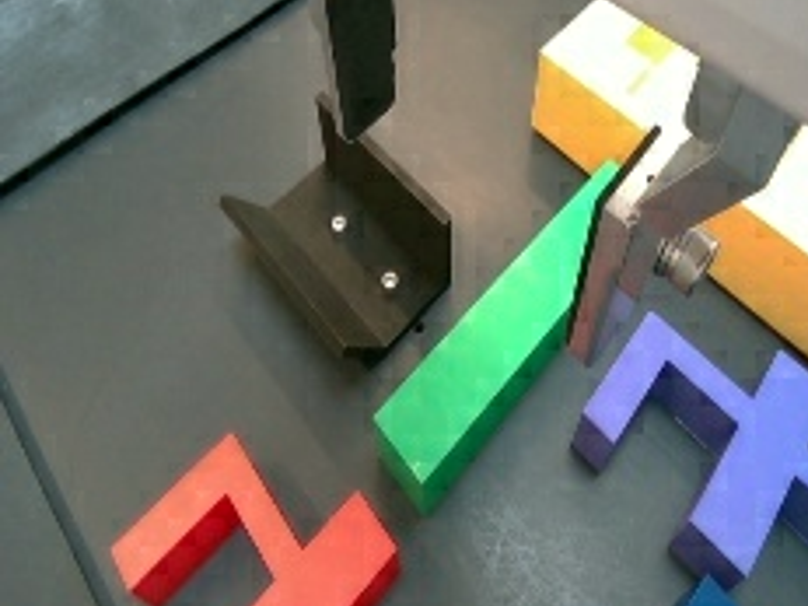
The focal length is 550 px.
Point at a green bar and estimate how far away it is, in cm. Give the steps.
Pixel: (435, 422)
Edges: (476, 304), (548, 360)
Size in the image = sqrt((548 - 476)**2 + (360 - 304)**2) = 91 px
Actual size ~ 4.9 cm
Distance = focal length * actual size / size in the image = 550 * 4.9 / 91 = 29.6 cm
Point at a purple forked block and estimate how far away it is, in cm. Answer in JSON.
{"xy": [767, 471], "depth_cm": 26.7}
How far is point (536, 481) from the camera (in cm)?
29.7
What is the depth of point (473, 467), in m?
0.300
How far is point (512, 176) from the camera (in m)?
0.393
